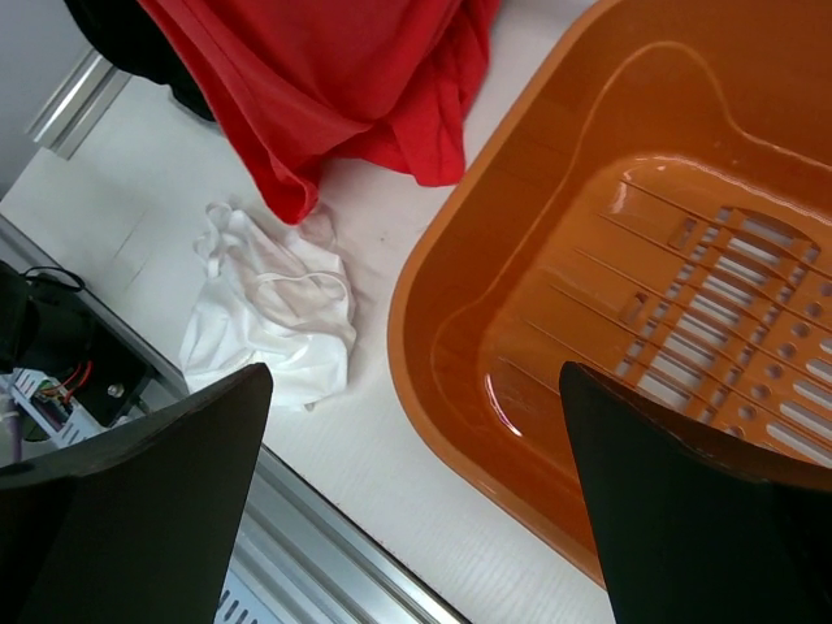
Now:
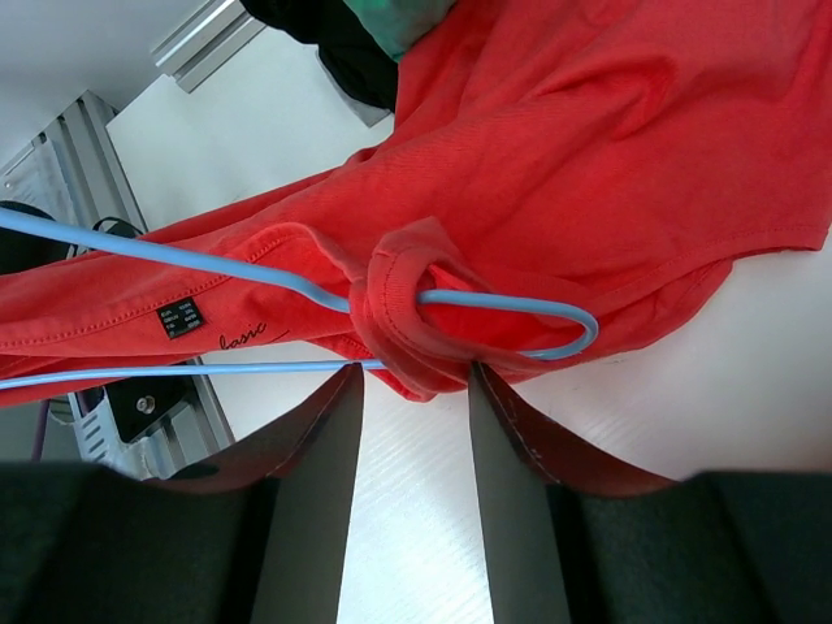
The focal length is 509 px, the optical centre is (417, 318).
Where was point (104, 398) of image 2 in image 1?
[74, 407]
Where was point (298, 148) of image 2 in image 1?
[176, 170]
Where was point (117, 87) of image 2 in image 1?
out of view
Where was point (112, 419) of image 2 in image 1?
[86, 414]
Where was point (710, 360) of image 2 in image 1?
hidden
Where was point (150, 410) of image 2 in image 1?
[120, 393]
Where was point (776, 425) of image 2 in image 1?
hidden
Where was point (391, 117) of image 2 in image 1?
hidden
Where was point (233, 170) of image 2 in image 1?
[128, 203]
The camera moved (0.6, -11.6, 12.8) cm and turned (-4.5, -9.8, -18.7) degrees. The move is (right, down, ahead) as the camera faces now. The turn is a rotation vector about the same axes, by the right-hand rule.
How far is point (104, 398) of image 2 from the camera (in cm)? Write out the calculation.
Same point in image 1: (74, 407)
Lens distortion: small
Without the rotation = (74, 407) rotated by (4.5, 9.8, 18.7) degrees = (185, 270)
Parallax in y = 270 - 398 = -128 px
Pixels from centre = 270 - 318 = -48 px
Depth = (focal length × move down - pixels from centre × move ahead) / parallax = (509 × (-11.6) - (-48) × 12.8) / (-128) = (-5904.4 - (-614.4)) / (-128) = -5290 / (-128) = 41.3 cm
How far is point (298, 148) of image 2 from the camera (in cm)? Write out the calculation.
Same point in image 1: (176, 170)
Lens distortion: small
Without the rotation = (176, 170) rotated by (4.5, 9.8, 18.7) degrees = (332, 81)
Parallax in y = 81 - 148 = -67 px
Pixels from centre = 81 - 318 = -237 px
Depth = (focal length × move down - pixels from centre × move ahead) / parallax = (509 × (-11.6) - (-237) × 12.8) / (-67) = (-5904.4 - (-3033.6)) / (-67) = -2870.8 / (-67) = 42.8 cm
